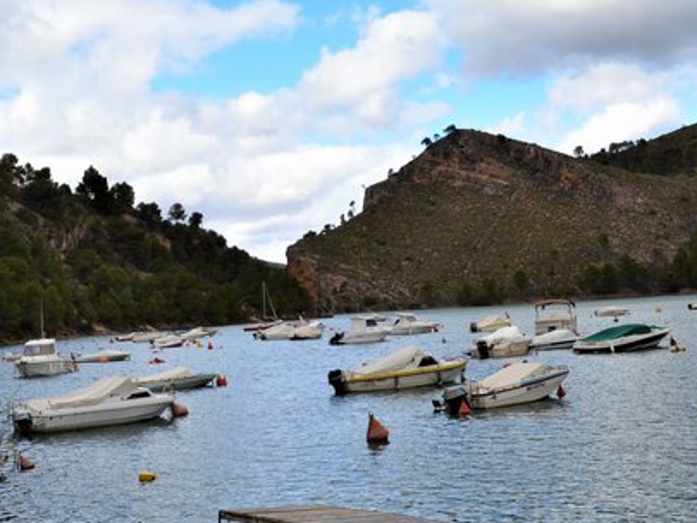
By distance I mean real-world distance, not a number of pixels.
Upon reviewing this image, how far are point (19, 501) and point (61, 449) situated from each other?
40.2 feet

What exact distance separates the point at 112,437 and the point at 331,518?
2645cm

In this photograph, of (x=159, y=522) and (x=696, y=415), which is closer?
(x=159, y=522)

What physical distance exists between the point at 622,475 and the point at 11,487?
19329mm

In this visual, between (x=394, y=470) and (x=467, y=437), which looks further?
(x=467, y=437)

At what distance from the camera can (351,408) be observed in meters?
55.0

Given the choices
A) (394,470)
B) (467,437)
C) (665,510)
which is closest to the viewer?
(665,510)

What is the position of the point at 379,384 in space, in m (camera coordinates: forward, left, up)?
(62.18, -1.82, -7.32)

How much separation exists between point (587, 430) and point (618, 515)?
1575cm

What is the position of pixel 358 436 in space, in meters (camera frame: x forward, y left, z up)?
(43.86, -0.41, -7.33)

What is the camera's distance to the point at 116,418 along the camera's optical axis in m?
50.3

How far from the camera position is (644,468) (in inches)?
1300

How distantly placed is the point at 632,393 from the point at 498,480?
81.5 ft

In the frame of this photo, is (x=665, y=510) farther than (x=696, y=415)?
No

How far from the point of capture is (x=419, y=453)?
38332 millimetres

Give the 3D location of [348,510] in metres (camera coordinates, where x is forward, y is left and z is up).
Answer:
(24.00, 0.01, -5.70)

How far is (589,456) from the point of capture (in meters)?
35.8

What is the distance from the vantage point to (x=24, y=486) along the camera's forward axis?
33976mm

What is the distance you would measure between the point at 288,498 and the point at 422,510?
15.6 ft

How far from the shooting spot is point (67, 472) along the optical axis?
36.9m

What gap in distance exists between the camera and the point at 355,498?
3042cm

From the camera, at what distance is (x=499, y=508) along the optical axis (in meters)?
27.8

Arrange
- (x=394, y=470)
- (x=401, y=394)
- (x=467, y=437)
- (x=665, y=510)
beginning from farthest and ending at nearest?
(x=401, y=394), (x=467, y=437), (x=394, y=470), (x=665, y=510)
